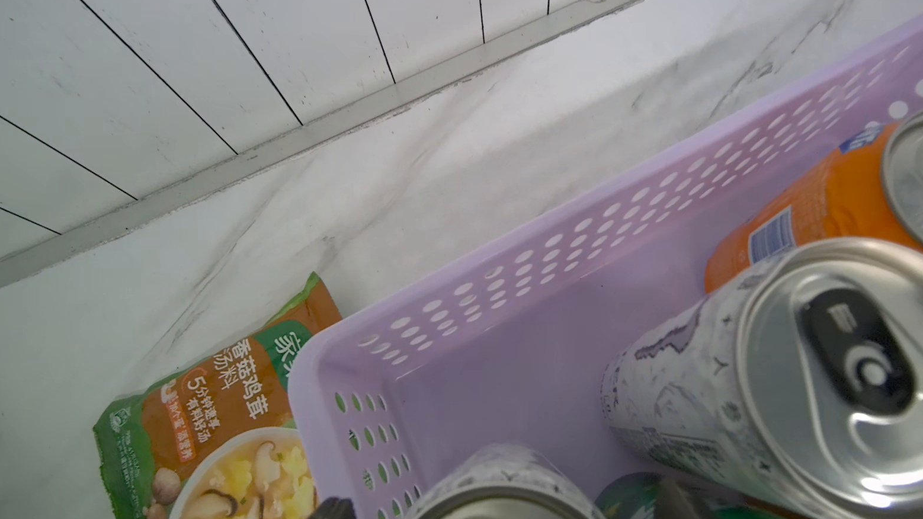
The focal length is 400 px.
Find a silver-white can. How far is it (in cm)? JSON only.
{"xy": [836, 387], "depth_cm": 8.2}
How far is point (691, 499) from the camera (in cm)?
8.0
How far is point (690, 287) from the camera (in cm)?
22.0
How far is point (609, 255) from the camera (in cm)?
22.2
